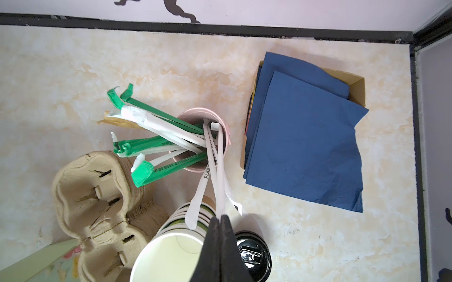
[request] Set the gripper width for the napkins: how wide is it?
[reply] 218 millimetres
